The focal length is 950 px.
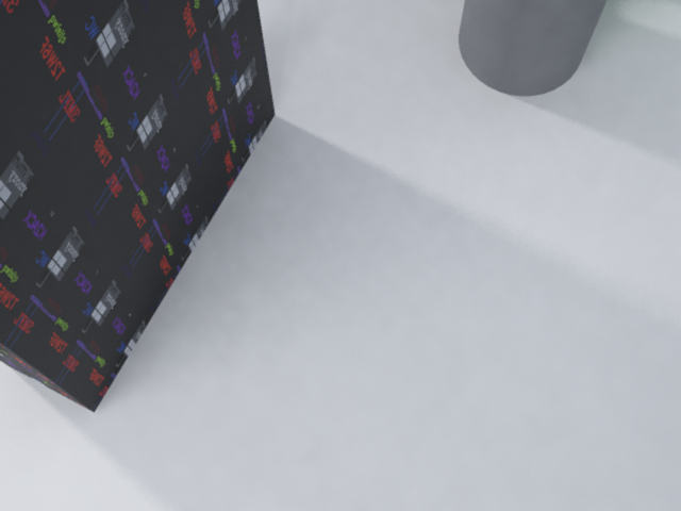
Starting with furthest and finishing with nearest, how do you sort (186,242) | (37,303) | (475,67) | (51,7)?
(475,67), (186,242), (37,303), (51,7)

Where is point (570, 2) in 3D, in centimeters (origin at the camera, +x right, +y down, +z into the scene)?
(11.9, -13.1, 49.3)

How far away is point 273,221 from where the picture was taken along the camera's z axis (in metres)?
0.556

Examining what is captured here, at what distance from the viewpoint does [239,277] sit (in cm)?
54.4

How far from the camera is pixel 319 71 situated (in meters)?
0.590

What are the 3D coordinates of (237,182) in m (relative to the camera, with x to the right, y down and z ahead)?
(-0.061, -0.043, 0.565)

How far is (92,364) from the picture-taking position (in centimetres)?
48.2

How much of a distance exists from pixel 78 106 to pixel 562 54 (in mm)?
300

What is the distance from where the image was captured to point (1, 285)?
1.178 feet

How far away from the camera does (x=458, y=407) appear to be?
0.517 m

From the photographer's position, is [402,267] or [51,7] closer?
[51,7]

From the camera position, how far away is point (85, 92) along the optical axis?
13.88 inches

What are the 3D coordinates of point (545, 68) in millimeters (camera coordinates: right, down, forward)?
(119, -108, 553)

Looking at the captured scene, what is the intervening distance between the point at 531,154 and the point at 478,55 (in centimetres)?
6.7

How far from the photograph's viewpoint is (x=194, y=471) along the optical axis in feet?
1.664

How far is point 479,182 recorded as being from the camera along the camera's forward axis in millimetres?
563

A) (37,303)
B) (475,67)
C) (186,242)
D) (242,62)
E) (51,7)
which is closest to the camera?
(51,7)

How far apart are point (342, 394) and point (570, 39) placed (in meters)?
0.234

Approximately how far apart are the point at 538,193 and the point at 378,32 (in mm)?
144

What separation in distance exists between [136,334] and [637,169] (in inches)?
12.05

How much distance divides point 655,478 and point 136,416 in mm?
279

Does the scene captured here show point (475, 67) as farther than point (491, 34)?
Yes

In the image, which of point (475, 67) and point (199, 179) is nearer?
point (199, 179)
